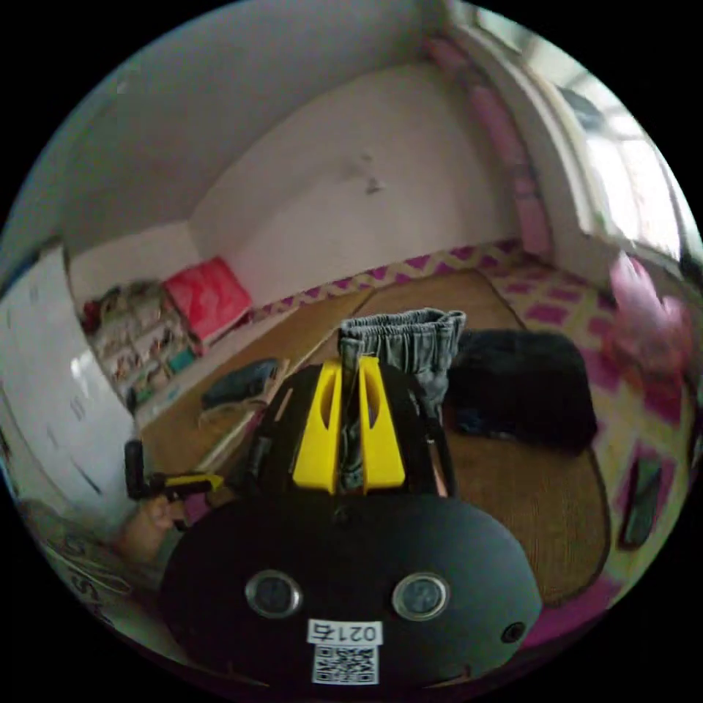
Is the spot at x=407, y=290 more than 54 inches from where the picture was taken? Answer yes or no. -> yes
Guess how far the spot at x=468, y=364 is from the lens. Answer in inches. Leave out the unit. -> 20.6
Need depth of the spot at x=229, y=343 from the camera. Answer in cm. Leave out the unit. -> 275.2
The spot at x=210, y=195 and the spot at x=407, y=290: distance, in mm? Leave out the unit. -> 3849
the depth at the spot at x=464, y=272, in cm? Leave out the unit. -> 184.0
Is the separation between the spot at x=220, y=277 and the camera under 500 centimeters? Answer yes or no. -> yes
